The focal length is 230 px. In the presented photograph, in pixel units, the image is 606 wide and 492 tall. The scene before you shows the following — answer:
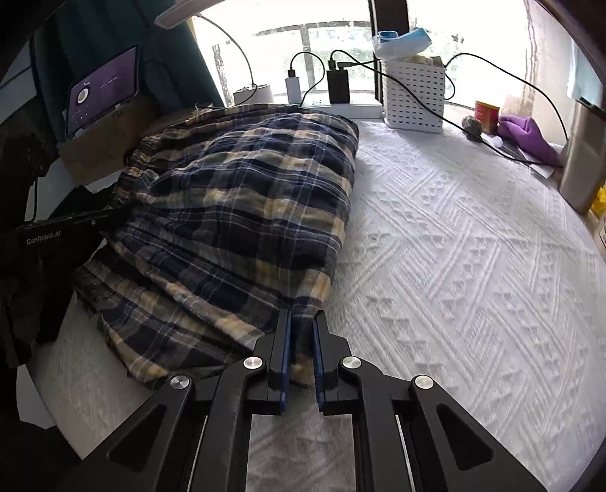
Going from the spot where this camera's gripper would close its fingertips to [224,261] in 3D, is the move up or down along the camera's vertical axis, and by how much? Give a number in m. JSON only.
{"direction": "up", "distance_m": 0.035}

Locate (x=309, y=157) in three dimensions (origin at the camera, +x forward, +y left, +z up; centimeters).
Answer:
(16.9, -0.8, 7.8)

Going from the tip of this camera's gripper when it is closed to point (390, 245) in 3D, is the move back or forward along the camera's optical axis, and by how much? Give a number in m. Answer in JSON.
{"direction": "forward", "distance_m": 0.031}

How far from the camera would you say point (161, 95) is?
1.235 ft

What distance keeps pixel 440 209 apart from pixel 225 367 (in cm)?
20.3

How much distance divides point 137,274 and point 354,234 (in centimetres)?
17.7

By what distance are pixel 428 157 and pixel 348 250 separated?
7.38 inches

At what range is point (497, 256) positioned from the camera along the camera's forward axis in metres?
0.136

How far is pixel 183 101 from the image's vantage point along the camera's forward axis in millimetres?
403

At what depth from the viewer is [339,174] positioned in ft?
0.571

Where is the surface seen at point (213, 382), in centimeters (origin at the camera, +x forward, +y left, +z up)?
(6.9, 3.0, -4.3)

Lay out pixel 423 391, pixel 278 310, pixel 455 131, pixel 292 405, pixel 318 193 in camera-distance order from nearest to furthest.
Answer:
pixel 423 391, pixel 292 405, pixel 278 310, pixel 318 193, pixel 455 131

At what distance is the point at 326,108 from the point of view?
350mm

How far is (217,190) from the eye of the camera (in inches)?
5.94

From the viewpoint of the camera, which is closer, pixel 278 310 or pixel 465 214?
pixel 278 310

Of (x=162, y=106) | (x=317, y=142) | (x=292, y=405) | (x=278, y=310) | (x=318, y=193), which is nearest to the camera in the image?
(x=292, y=405)

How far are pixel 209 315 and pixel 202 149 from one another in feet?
0.557

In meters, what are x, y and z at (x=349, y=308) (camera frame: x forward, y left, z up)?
(0.135, -0.030, -0.030)

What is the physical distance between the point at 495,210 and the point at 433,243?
99 millimetres

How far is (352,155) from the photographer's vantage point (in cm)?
20.2

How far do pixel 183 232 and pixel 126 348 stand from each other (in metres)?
0.090

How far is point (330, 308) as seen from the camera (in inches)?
5.41

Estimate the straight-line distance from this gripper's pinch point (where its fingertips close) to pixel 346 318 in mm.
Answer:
26

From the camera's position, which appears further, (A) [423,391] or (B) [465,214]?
(B) [465,214]

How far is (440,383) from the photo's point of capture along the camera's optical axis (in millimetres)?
95

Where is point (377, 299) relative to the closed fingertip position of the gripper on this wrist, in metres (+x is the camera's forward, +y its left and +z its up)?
(0.006, -0.046, 0.011)
